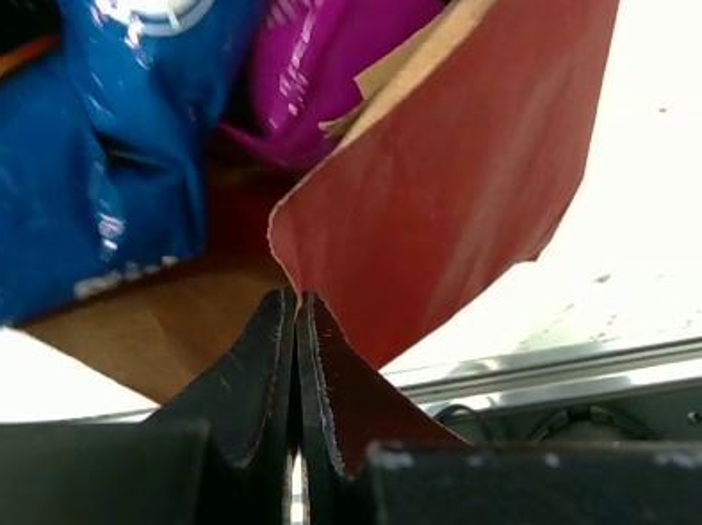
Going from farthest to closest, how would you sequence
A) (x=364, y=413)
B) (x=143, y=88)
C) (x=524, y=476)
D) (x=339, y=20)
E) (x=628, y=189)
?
1. (x=628, y=189)
2. (x=339, y=20)
3. (x=143, y=88)
4. (x=364, y=413)
5. (x=524, y=476)

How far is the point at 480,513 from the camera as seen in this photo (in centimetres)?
3.3

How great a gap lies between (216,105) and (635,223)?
243 millimetres

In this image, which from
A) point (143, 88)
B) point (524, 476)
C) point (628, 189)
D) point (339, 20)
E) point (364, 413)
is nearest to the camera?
point (524, 476)

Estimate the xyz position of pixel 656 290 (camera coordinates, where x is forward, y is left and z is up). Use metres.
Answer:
(0.346, -0.146, -0.013)

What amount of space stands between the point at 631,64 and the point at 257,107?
0.22m

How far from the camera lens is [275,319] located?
0.416ft

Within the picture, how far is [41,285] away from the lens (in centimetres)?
14.7

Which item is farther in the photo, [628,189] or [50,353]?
[50,353]

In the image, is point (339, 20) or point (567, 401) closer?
point (339, 20)

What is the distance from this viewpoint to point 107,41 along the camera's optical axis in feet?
0.47

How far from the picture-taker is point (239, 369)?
0.329 ft

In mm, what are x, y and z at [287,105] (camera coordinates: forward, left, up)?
(174, 16, 40)

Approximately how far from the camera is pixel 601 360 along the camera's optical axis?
35.8cm

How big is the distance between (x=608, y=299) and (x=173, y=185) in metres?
0.26

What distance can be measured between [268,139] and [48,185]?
0.06 metres

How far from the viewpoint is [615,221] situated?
0.34m

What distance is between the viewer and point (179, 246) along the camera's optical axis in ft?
0.53

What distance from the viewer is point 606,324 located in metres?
0.35

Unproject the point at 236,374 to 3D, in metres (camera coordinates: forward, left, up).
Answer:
(0.099, 0.016, -0.016)

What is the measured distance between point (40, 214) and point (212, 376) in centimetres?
7.5

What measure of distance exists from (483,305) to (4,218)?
0.867 feet

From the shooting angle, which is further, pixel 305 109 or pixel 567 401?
pixel 567 401
